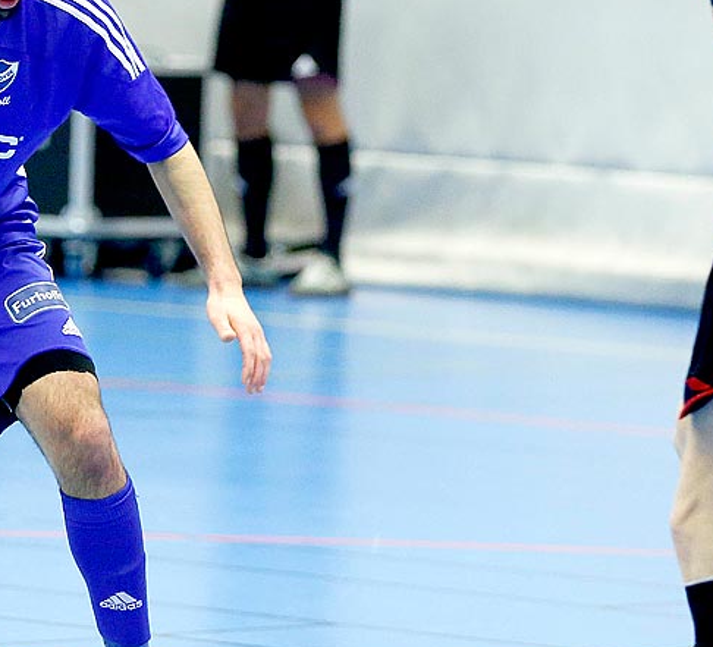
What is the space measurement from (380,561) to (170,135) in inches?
173

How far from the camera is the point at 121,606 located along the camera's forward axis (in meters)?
11.4

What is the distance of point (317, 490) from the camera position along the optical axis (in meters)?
18.1

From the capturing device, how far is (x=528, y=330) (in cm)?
2805

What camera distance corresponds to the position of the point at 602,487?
18.8 meters

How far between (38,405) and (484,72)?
19.9 metres

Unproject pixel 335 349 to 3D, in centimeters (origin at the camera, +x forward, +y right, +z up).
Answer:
(2560, -8, -10)

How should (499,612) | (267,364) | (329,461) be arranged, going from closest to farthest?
(267,364) → (499,612) → (329,461)

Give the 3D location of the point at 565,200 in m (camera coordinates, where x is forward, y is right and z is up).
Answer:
(30.67, 0.98, 0.58)

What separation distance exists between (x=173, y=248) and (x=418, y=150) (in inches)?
50.9

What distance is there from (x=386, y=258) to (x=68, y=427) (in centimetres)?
2065

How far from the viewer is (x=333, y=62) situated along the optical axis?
30084mm

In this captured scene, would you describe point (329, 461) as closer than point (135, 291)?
Yes

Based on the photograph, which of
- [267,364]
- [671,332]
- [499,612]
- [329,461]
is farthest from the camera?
[671,332]

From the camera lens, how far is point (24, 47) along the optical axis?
11378 millimetres

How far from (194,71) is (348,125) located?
98cm

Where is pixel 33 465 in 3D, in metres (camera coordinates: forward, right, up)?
(19.07, -0.95, -0.42)

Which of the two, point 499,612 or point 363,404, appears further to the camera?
point 363,404

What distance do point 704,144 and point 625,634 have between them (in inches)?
618

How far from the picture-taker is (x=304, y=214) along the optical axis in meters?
32.2

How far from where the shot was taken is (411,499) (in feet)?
59.0

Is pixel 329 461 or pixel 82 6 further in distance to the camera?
pixel 329 461

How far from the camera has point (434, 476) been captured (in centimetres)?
1897
